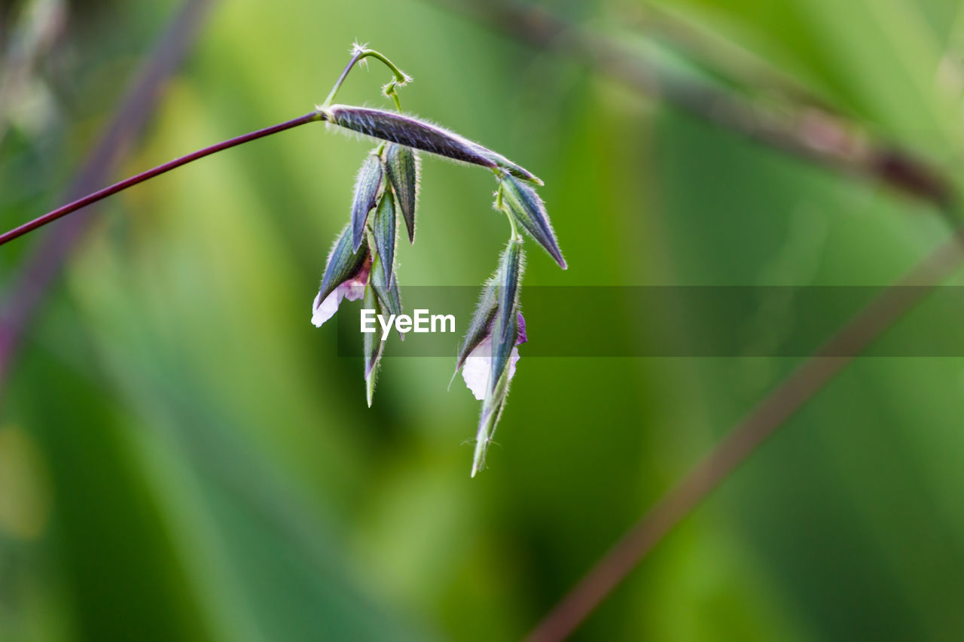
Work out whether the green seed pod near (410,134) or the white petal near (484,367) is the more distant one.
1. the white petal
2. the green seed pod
1. the white petal

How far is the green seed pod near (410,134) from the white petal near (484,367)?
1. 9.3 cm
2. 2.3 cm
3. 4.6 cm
3. 4.6 cm

